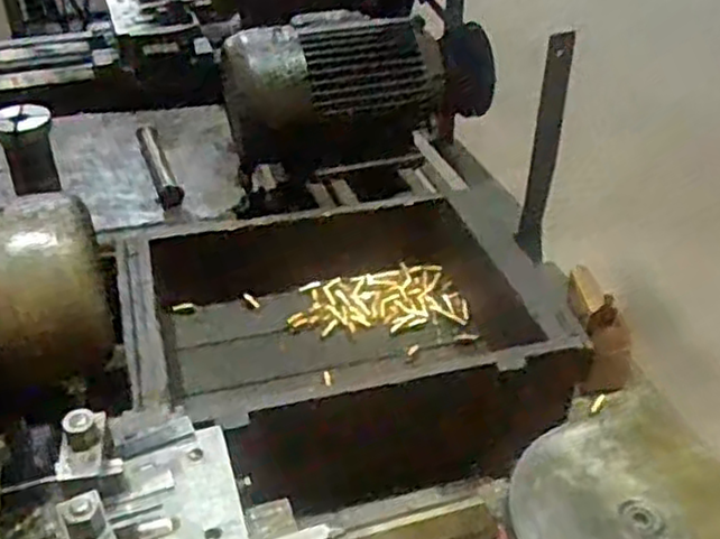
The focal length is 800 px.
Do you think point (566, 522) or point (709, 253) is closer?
point (566, 522)

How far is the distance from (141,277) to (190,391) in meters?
0.13

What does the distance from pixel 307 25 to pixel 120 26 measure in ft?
1.03

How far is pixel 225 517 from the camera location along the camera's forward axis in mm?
514

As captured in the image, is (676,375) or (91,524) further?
(676,375)

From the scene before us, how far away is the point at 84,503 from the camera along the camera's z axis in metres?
0.46

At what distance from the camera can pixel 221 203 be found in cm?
98.6

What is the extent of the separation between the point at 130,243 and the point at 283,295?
7.64 inches

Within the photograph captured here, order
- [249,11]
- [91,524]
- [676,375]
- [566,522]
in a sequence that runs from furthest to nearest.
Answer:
[676,375], [249,11], [566,522], [91,524]

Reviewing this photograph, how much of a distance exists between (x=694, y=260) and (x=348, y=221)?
156.4 centimetres

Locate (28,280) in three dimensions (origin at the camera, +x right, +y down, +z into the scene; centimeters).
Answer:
(-27.6, 0.9, 66.1)

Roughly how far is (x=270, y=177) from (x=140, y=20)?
368 millimetres

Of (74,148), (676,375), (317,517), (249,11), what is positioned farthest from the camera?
(676,375)

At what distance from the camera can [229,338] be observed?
90.8cm

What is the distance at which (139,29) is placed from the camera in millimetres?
1165

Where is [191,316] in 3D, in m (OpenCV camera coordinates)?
(-0.196, 0.055, 0.925)

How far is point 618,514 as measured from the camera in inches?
23.06

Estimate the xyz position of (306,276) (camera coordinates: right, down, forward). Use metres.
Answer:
(-0.067, 0.008, 0.997)

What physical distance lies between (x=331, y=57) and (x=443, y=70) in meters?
0.16

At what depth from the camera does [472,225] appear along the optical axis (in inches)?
34.86

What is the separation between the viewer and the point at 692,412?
6.753ft

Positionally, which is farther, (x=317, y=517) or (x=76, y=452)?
(x=317, y=517)

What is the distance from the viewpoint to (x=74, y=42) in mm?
1355
